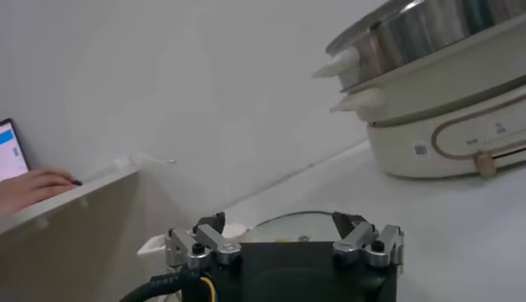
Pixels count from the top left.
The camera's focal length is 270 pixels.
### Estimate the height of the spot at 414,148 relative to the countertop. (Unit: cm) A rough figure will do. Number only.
6

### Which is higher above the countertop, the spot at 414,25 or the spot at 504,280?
spot at 414,25

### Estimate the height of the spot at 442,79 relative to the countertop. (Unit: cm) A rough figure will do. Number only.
13

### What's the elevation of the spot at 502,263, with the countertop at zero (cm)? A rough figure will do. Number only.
0

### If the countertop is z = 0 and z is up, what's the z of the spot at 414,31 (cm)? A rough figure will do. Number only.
19

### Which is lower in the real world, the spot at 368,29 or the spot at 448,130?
spot at 448,130

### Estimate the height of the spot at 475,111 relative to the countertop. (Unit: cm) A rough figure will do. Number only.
9

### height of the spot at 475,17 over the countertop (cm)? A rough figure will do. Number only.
18

